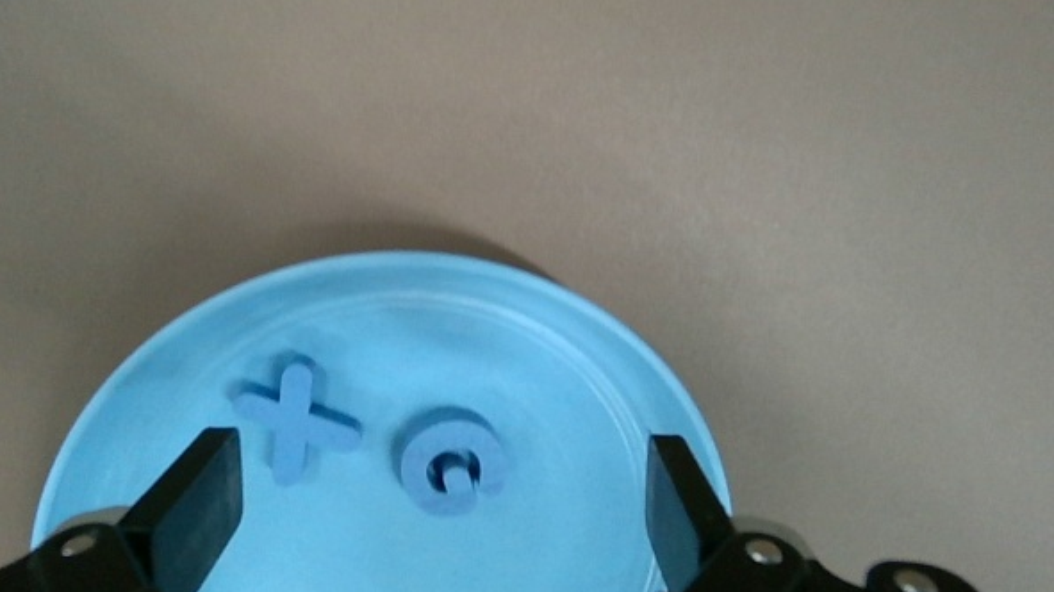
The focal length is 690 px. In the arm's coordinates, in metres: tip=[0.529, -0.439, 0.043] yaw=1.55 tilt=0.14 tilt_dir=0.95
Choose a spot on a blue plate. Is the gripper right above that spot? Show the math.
Blue plate: pixel (405, 336)
Spot straight below the gripper: (436, 387)
Offset right in the picture ≈ -0.008 m
Offset up in the picture ≈ 0.017 m
Picture right, in the arm's axes = (cos(yaw), sin(yaw)) = (cos(1.55), sin(1.55)) = (0.021, 1.000)
Picture up, in the arm's axes = (-sin(yaw), cos(yaw)) = (-1.000, 0.021)
Move = offset right × picture right + offset up × picture up = -0.008 × (0.021, 1.000) + 0.017 × (-1.000, 0.021) = (-0.017, -0.008) m
New position = tip + move = (0.529, -0.439) + (-0.017, -0.008) = (0.512, -0.447) m
Length of the move = √((-0.017)² + (-0.008)²) = 0.019 m
Lined up (within 0.02 m)? 0.019 < 0.02, so yes
